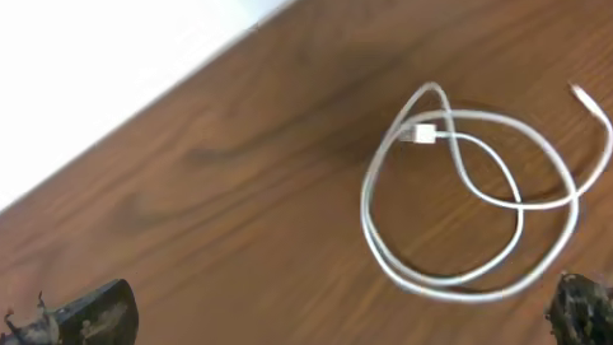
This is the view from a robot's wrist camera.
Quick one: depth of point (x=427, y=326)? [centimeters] about 25.2 centimeters
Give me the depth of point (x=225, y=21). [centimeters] about 34.8 centimeters
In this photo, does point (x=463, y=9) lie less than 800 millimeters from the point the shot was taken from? yes
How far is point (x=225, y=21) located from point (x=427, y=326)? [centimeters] about 28.0 centimeters
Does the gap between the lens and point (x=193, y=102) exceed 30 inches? no
